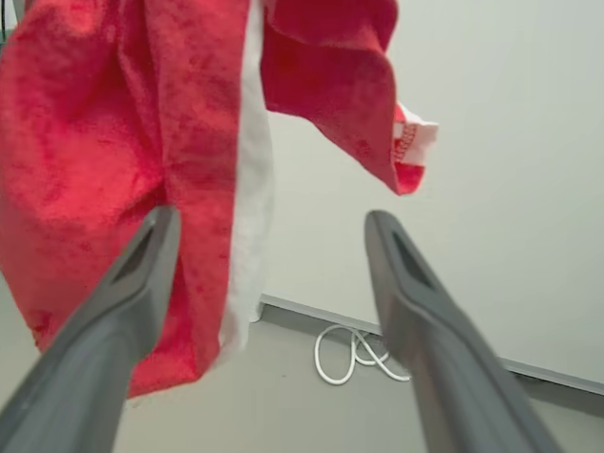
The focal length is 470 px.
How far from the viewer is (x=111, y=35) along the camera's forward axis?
131 mm

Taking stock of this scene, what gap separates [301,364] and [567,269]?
45.8 cm

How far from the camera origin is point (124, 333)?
0.255 feet

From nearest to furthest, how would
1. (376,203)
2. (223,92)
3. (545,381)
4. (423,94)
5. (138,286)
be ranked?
(138,286) < (223,92) < (423,94) < (376,203) < (545,381)

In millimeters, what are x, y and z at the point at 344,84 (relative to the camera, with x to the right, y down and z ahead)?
(13, -42, 138)

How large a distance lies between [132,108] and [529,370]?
0.796 meters

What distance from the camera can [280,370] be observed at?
84.7cm

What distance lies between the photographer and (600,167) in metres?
0.613

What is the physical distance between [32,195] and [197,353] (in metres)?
0.072

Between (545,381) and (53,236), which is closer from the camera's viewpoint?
(53,236)

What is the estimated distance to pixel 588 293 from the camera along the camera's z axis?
2.242 ft

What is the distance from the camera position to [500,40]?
59.6cm

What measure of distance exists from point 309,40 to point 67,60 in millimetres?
71

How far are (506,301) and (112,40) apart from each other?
2.383 ft

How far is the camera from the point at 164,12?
11.8 centimetres

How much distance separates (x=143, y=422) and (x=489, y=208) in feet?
2.027

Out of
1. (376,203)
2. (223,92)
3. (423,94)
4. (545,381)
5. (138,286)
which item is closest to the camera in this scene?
(138,286)

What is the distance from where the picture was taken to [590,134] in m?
0.602

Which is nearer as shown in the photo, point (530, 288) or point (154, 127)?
point (154, 127)

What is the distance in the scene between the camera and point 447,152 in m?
0.676

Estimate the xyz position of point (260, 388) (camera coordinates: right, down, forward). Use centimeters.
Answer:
(-7.1, 27.4, 80.3)

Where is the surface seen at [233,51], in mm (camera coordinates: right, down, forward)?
(-18, -46, 119)

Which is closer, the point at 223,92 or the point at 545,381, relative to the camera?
the point at 223,92
